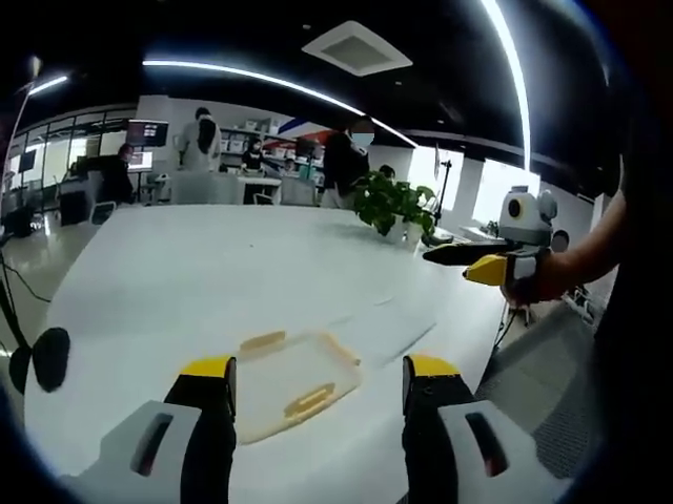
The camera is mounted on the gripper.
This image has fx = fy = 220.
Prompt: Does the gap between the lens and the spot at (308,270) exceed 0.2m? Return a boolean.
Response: true

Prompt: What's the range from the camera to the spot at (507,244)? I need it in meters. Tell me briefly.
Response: Roughly 0.227m.

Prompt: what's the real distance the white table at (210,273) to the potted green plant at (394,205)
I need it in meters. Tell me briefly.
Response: About 0.687m apart.

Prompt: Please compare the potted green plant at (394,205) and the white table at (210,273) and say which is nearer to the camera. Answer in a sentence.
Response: The white table is closer to the camera.

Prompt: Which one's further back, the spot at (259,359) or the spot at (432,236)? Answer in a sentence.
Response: It would be the spot at (432,236).

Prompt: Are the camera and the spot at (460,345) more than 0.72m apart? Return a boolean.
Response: false

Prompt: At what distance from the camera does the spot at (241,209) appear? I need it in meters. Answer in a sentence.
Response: I'd say 0.990m.

